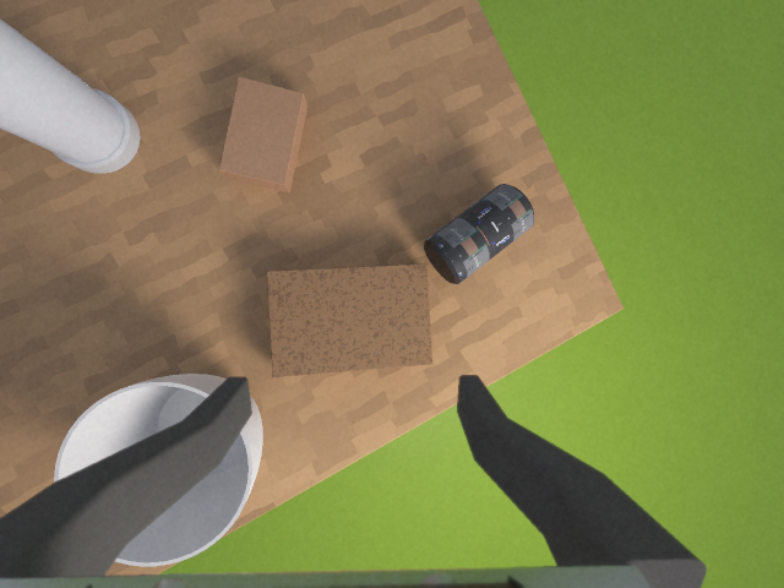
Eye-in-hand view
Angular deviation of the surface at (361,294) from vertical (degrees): 90°
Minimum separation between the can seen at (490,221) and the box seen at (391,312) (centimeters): 1 cm
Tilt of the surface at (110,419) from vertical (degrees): 9°
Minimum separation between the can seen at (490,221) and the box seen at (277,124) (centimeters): 18 cm
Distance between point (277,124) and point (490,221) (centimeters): 27 cm
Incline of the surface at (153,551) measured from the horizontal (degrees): 87°
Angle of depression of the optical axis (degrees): 84°
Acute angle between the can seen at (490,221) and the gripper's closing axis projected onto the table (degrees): 37°
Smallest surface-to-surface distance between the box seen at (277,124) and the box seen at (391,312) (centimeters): 10 cm
